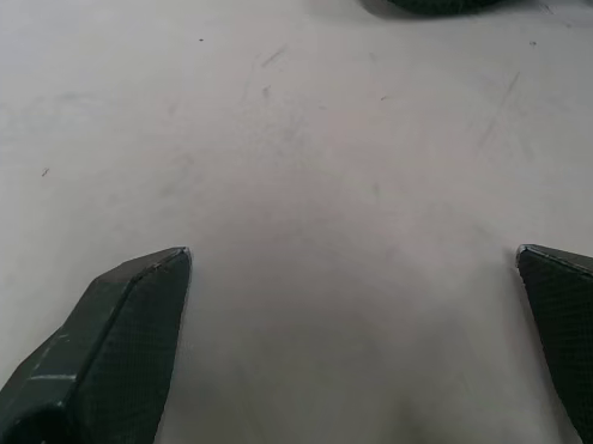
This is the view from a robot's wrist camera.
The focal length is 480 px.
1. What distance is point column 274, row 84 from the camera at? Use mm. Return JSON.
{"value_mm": 135}
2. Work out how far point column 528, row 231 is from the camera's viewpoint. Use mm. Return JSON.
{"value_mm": 109}
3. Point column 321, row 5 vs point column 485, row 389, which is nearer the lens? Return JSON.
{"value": "point column 485, row 389"}
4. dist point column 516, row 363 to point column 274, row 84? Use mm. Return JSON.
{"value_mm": 94}
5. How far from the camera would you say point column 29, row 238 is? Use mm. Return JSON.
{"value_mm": 109}
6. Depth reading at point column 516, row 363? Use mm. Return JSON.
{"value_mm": 92}
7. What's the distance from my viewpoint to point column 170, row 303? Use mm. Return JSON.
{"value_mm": 85}
